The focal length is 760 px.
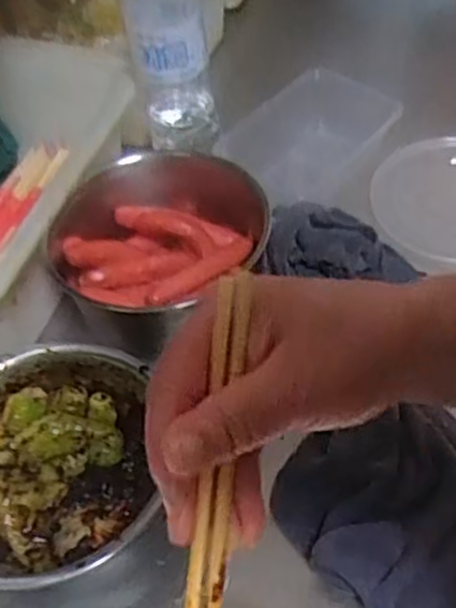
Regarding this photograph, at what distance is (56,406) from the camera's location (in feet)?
1.859

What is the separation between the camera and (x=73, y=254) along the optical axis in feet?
2.070

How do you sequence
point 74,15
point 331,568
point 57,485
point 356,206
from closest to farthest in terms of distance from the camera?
point 331,568, point 57,485, point 356,206, point 74,15

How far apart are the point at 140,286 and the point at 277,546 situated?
239 millimetres

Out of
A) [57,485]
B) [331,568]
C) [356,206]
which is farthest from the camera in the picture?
[356,206]

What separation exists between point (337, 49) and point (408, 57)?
0.317 ft

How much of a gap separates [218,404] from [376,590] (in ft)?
0.871

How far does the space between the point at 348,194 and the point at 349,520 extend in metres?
0.378

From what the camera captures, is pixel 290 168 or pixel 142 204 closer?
pixel 142 204

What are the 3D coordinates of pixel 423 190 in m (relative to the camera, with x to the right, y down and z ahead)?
(0.185, -0.107, 0.725)

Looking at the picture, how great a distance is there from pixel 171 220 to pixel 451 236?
25.5 centimetres

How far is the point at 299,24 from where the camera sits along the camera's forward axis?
1.064 meters

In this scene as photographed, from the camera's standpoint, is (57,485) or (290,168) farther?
(290,168)

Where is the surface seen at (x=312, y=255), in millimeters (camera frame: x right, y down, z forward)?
(69, -39, 627)

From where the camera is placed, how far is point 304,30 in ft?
3.516

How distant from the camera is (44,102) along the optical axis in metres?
0.741

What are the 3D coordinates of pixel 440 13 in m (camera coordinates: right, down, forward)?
(0.280, -0.377, 1.033)

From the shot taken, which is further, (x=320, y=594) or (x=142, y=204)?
(x=142, y=204)

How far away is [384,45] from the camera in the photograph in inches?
42.18

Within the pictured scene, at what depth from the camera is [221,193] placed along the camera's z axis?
0.671 metres

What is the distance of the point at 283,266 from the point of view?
2.098ft

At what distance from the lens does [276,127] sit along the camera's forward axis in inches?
31.47

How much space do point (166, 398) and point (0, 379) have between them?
0.336m
